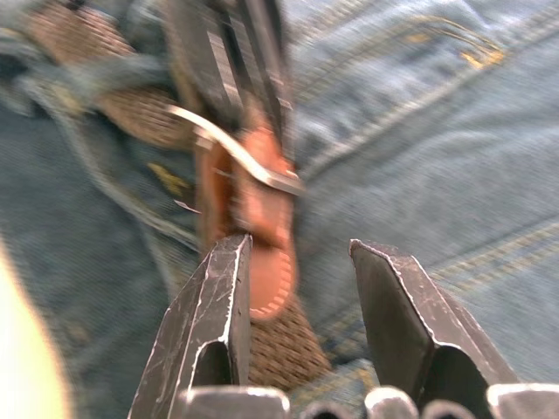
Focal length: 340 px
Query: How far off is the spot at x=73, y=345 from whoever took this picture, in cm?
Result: approx. 11.7 cm
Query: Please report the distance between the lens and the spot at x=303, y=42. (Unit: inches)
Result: approx. 6.1 in
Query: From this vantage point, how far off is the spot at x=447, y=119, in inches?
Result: approx. 5.7 in
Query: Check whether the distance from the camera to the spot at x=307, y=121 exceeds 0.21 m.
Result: no
